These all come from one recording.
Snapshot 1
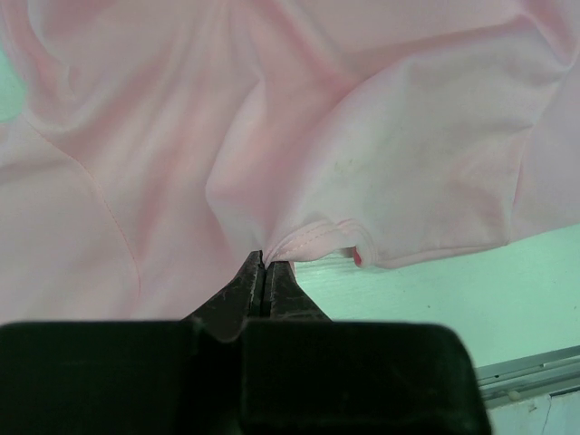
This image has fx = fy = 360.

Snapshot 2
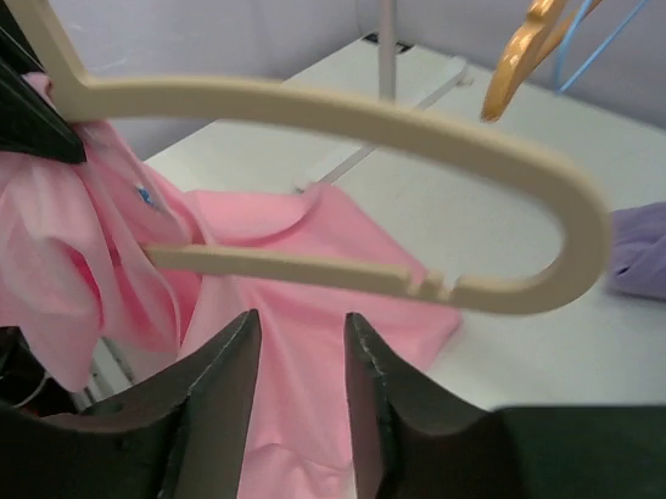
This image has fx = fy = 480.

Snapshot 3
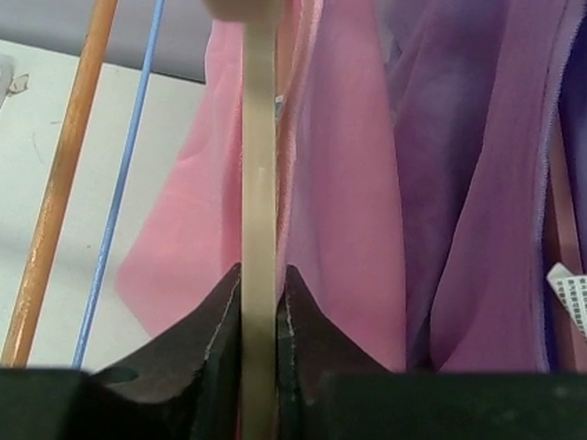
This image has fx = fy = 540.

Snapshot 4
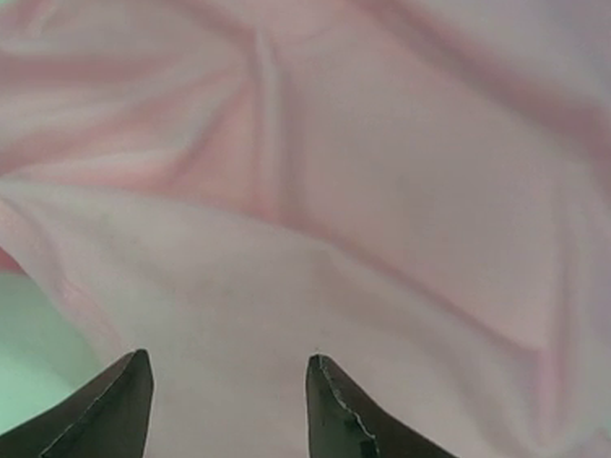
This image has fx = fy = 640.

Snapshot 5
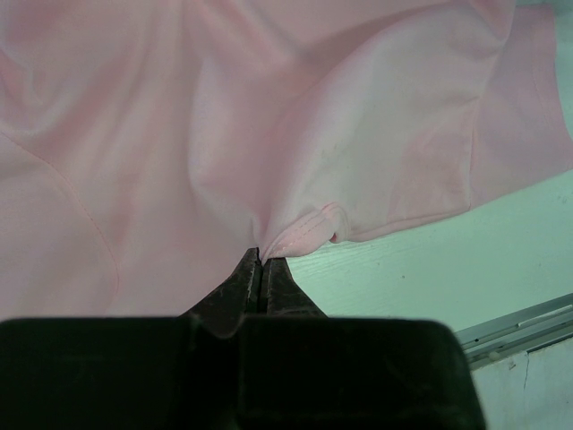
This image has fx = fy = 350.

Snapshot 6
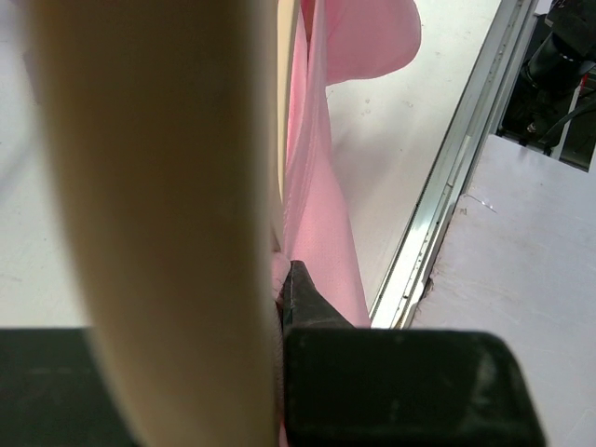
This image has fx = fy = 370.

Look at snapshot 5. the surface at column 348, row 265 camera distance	11.7 inches
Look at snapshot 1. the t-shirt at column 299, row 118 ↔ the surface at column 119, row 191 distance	5.3 inches
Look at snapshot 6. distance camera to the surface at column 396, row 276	16.0 inches
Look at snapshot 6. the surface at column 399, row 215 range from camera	16.8 inches
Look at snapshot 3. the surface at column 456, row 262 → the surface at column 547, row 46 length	5.9 inches
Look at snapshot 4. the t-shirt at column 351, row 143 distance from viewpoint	14.0 inches
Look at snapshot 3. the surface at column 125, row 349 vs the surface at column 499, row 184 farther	the surface at column 125, row 349
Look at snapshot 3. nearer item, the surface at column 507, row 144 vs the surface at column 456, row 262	the surface at column 507, row 144
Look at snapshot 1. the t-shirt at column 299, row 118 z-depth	10.0 inches
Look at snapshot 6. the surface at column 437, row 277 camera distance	15.8 inches
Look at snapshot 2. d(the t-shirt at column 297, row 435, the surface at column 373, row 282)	9.4 inches
